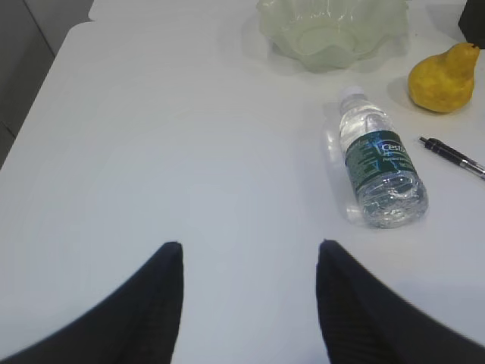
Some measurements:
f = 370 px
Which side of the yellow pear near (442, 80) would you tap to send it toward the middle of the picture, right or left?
Right.
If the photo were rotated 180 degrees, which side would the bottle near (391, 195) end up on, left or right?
Left.
